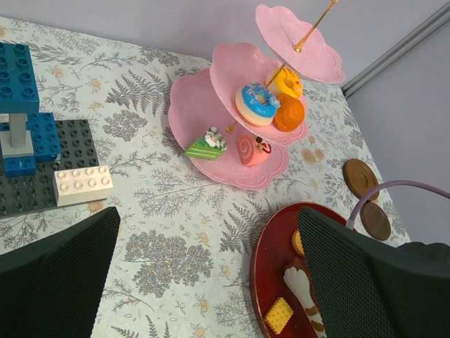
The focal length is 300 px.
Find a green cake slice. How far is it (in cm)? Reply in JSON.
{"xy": [206, 146], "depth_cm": 49.1}
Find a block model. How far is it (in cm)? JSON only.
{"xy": [30, 141], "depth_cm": 36.6}
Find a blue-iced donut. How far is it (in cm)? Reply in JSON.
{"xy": [256, 103], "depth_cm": 44.4}
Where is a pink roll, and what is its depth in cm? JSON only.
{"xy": [252, 149], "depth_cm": 53.7}
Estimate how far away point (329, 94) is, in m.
0.833
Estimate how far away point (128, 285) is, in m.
0.386
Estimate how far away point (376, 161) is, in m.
0.858
